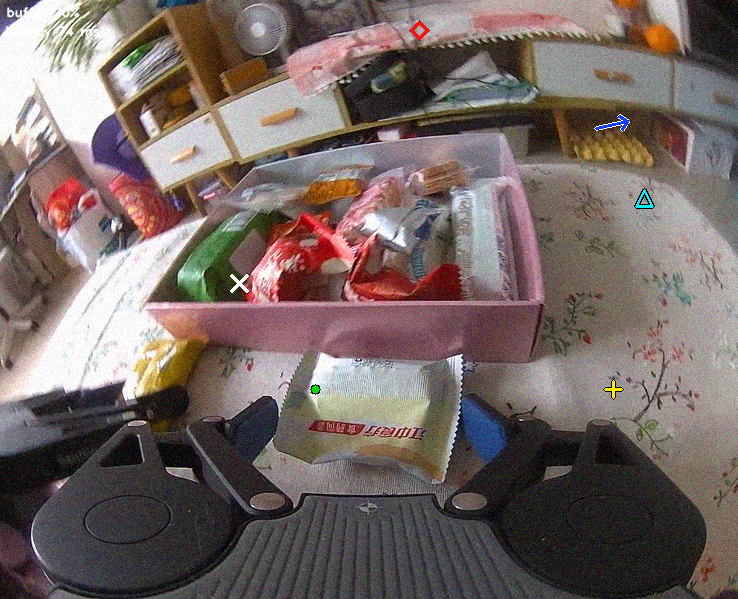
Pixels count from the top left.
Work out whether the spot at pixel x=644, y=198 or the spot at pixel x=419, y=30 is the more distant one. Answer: That would be the spot at pixel x=419, y=30.
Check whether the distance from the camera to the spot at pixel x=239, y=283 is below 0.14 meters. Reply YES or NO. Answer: NO
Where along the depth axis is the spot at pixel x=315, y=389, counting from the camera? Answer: That's 0.161 meters.
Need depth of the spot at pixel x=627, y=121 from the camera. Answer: 0.849 meters.
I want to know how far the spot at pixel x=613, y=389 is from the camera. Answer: 0.137 meters, roughly.
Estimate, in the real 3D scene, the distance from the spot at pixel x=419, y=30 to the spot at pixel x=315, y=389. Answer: Just about 0.928 meters.
